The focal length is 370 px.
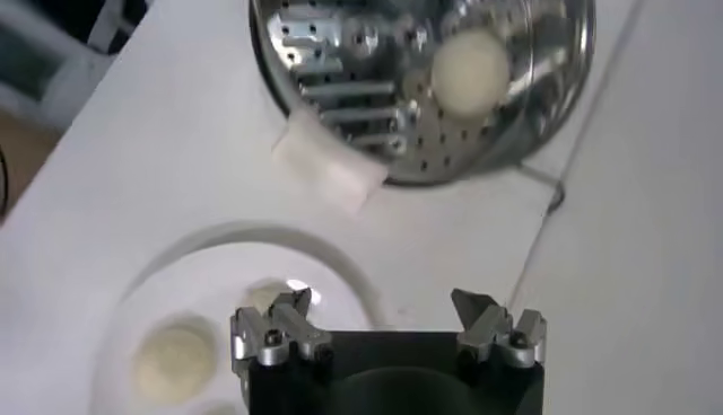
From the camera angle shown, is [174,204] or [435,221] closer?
[174,204]

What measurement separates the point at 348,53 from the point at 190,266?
284mm

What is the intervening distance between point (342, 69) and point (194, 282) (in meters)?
0.283

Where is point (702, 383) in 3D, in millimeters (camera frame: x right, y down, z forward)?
(570, 297, 625)

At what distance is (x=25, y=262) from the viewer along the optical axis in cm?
38.2

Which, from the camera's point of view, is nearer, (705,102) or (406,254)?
(406,254)

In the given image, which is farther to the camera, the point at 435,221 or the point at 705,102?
the point at 705,102

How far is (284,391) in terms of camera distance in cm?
12.8

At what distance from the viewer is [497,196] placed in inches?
21.17

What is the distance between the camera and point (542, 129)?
12.72 inches

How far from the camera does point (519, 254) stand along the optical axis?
543 mm

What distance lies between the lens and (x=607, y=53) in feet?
1.992

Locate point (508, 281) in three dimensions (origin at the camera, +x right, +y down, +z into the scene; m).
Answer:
(0.208, 0.105, 0.536)

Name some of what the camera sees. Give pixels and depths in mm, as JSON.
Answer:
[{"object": "steamer", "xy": [329, 69], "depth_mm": 338}]

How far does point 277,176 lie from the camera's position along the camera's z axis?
17.98 inches

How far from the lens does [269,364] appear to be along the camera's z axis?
0.140 metres

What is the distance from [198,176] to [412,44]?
281 mm

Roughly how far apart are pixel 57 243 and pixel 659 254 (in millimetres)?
852
